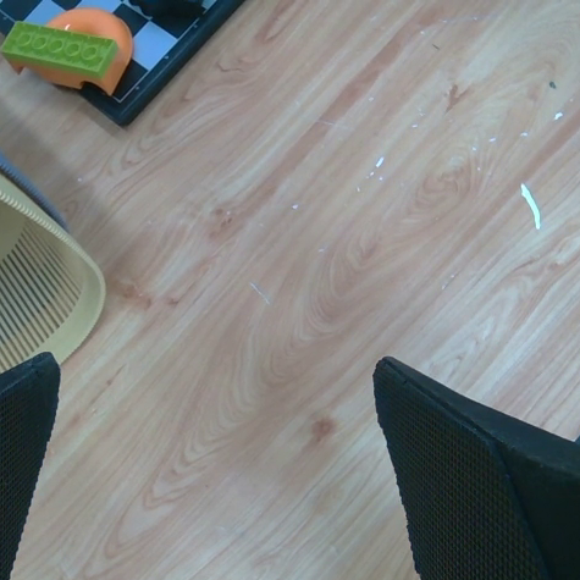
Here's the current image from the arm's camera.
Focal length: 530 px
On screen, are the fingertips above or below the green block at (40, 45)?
below
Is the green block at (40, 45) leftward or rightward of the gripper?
left
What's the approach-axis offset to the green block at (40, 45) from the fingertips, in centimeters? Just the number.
34.9
